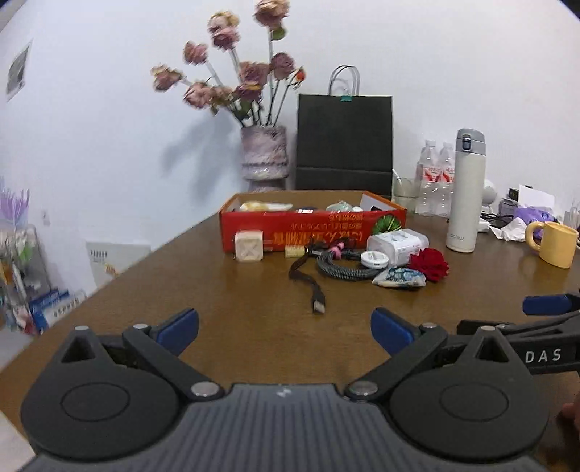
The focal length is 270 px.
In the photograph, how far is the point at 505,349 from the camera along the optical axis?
65 millimetres

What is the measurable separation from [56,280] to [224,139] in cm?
135.2

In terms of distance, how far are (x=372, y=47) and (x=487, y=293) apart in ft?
2.38

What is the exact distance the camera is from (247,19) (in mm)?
638

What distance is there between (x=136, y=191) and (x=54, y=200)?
24.52 inches

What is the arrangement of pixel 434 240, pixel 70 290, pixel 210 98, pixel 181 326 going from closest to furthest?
pixel 181 326 → pixel 434 240 → pixel 210 98 → pixel 70 290

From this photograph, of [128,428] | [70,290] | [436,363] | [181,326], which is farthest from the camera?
[70,290]

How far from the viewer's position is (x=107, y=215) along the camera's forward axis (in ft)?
3.12

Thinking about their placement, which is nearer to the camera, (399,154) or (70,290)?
(399,154)

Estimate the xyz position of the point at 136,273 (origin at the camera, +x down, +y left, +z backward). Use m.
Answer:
(0.047, 0.232, -0.373)

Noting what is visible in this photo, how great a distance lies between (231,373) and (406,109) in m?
0.79

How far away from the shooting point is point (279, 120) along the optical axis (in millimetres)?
737

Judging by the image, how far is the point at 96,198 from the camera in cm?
93.7

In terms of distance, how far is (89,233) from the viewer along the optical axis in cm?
100.3

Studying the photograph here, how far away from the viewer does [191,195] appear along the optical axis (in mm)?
863

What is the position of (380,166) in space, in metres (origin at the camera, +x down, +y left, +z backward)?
(-0.191, -0.234, -0.628)

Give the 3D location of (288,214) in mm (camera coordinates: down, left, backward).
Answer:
(-45, -3, -429)

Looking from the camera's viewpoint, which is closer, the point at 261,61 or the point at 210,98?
the point at 210,98

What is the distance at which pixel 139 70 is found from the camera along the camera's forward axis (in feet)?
2.43

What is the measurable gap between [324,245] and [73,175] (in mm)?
1190

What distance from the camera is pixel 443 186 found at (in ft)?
2.21

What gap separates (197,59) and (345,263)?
584 mm

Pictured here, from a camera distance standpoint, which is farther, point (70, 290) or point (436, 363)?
point (70, 290)
